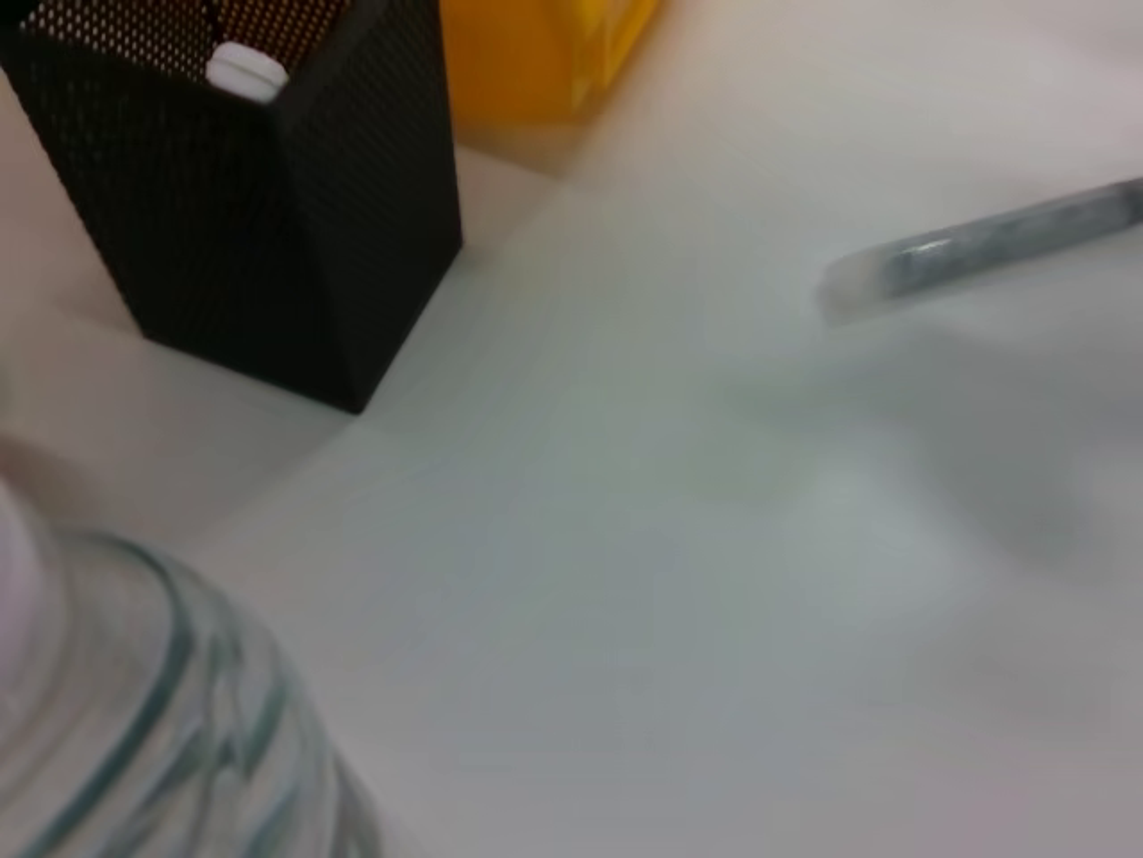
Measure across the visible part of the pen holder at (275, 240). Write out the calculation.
Real size ≈ 10.1 cm
Edge pixels: (74, 205), (458, 205)
Apparent size = 458 - 74 = 384 px
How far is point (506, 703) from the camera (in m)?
0.26
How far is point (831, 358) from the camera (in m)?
0.31
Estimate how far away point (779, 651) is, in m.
0.27
